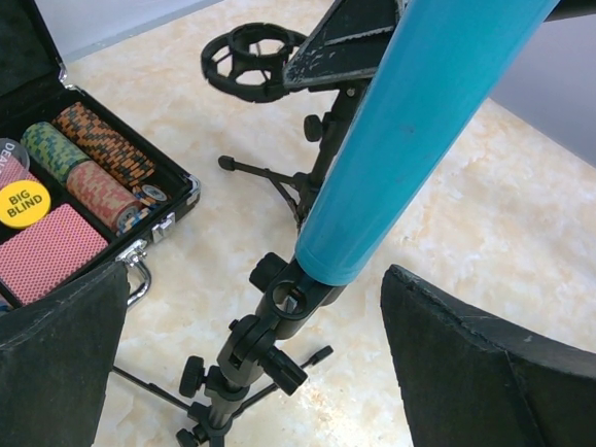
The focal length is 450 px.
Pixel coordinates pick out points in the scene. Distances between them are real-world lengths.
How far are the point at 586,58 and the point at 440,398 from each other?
711mm

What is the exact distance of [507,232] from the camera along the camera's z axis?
55.3 cm

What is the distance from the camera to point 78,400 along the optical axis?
0.10m

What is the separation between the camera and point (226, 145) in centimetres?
52.7

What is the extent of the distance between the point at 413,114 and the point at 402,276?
4.8 centimetres

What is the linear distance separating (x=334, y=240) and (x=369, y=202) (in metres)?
0.02

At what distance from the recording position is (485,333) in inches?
3.63

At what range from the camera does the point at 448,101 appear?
132mm

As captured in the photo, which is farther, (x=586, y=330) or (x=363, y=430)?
(x=586, y=330)

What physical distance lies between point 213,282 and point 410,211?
248mm

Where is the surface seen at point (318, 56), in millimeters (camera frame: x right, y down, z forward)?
(13, -107, 287)

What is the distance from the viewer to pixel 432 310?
0.361 ft

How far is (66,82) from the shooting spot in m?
0.48

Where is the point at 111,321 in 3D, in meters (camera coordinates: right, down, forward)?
(-0.056, 0.030, 0.129)

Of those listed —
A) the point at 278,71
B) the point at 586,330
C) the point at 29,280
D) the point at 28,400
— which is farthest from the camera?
the point at 586,330

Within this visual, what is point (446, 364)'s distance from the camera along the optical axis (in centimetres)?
10.2

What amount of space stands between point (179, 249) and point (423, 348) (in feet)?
1.17

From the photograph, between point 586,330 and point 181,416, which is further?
point 586,330

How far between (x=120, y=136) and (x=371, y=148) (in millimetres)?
379

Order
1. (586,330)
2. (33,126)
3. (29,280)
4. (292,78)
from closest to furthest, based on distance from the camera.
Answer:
(292,78) → (29,280) → (33,126) → (586,330)

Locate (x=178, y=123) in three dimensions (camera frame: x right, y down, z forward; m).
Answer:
(-0.146, -0.123, 0.530)

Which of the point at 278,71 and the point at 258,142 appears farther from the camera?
the point at 258,142

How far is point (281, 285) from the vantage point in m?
0.20
